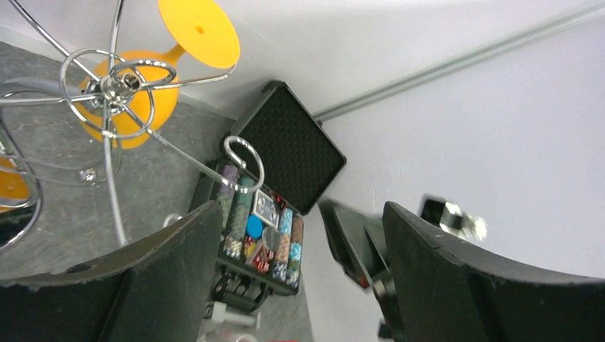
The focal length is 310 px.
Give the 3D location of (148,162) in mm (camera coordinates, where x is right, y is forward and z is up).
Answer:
(-288, 558, 17)

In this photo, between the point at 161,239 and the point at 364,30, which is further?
the point at 364,30

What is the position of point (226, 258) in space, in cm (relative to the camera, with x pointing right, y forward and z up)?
(-15.4, 58.5, -16.4)

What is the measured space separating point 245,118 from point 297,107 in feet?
0.44

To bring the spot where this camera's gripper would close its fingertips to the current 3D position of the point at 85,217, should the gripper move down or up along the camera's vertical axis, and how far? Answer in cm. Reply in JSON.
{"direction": "down", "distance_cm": 4.8}

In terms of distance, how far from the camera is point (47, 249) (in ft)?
1.31

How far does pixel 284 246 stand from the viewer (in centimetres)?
74.1

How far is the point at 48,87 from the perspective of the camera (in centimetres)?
19.2

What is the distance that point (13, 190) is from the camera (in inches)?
14.69

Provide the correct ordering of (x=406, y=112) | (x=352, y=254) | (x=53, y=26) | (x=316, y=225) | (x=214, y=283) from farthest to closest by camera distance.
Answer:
(x=316, y=225)
(x=406, y=112)
(x=214, y=283)
(x=53, y=26)
(x=352, y=254)

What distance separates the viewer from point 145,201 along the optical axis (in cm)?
53.4

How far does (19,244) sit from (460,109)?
86.6cm

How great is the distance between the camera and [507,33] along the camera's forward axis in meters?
0.69

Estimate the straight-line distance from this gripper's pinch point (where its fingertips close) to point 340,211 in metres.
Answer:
0.15

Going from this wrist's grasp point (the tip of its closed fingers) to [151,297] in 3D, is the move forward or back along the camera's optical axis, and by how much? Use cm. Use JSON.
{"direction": "back", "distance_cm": 7.0}

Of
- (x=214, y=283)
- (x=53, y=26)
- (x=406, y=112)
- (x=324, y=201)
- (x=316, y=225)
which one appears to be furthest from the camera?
(x=316, y=225)

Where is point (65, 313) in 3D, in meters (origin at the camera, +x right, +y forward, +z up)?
(-0.040, 0.051, -0.024)

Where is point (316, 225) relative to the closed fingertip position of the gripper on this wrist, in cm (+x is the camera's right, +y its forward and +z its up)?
(2.9, 78.0, -14.2)

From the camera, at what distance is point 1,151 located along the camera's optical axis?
1.226 ft

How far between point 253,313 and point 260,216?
207 mm

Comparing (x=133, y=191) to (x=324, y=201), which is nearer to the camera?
(x=324, y=201)

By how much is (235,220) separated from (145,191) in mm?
175

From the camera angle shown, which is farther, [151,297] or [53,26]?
[53,26]

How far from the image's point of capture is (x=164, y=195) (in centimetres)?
56.9

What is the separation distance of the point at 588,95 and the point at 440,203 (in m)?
0.54

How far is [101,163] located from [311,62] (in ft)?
1.46

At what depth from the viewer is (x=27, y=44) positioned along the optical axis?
0.44 meters
